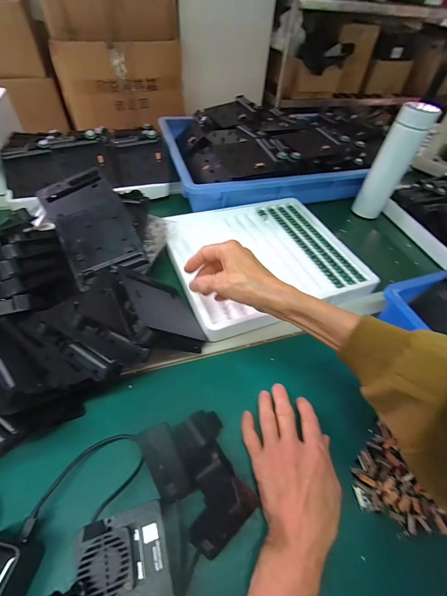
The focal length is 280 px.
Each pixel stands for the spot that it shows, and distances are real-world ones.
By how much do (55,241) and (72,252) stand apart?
0.035m

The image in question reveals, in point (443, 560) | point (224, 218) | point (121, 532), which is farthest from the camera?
point (224, 218)

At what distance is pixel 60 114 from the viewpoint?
1674 mm

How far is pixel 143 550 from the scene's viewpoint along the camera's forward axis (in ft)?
0.752

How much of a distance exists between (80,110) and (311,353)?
187.2 cm

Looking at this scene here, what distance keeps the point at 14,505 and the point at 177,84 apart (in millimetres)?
2054

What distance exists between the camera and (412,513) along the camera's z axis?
290mm

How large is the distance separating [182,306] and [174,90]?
180.6 cm

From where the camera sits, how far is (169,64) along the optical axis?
1.585 meters

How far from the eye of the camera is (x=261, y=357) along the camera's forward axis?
40.4 centimetres

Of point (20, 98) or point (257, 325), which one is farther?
point (20, 98)

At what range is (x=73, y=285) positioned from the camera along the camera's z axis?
41.9 centimetres

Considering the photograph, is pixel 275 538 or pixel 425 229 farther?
pixel 425 229

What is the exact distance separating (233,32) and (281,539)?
7.281ft

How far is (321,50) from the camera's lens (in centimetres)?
165.3

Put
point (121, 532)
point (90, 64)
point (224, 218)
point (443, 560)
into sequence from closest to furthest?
point (121, 532) → point (443, 560) → point (224, 218) → point (90, 64)

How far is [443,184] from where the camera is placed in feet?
2.223

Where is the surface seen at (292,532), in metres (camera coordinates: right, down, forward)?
(0.062, 0.210, 0.247)

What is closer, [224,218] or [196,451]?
[196,451]

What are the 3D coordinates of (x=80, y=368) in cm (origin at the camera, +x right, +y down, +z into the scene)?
(-14.4, 7.1, 27.7)

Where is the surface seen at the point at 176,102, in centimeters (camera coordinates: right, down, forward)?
(-29.6, -122.6, 172.2)

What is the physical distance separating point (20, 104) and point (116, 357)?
206.3 centimetres

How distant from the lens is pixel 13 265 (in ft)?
1.071
